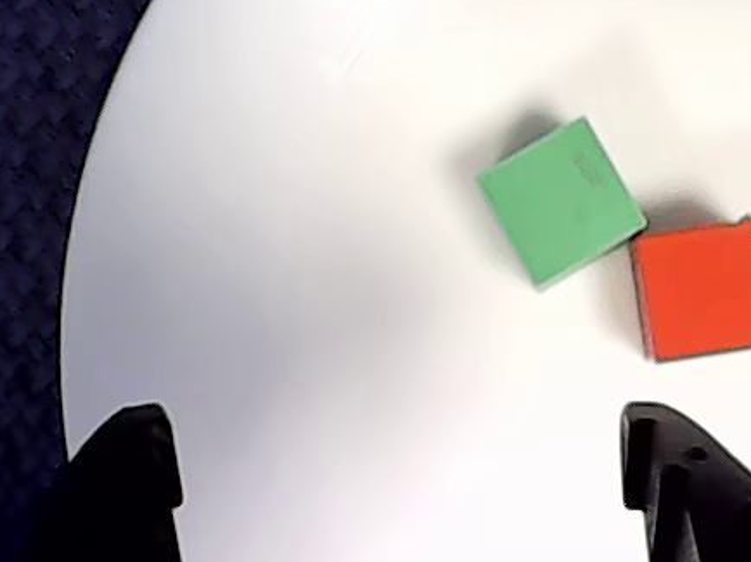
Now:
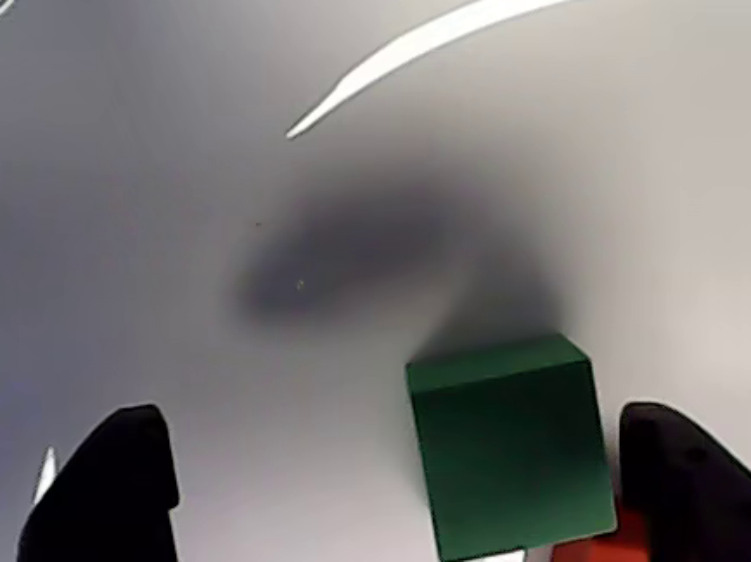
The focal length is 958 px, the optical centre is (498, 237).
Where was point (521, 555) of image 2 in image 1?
[595, 300]
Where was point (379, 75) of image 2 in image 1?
[397, 34]
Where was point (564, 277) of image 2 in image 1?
[554, 110]
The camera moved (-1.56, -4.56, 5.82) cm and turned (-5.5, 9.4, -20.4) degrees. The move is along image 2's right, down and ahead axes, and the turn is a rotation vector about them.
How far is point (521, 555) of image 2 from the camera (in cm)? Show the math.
Same point in image 1: (595, 300)
Lens distortion: too large to triangulate
Depth by eye ≈ 11.7 cm
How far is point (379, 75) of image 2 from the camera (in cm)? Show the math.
Same point in image 1: (397, 34)
Lens distortion: small
With the camera's turn undone = (397, 34) rotated by (5.5, -9.4, 20.4) degrees = (331, -122)
Disparity in y = -122 - 75 = -197 px
Pixels from centre = -122 - 237 = -359 px
Depth = (focal length * move down - pixels from centre * move ahead) / disparity = (958 * (-4.56) - (-359) * 5.82) / (-197) = (-4368.48 - (-2089.38)) / (-197) = -2279.1 / (-197) = 11.6 cm
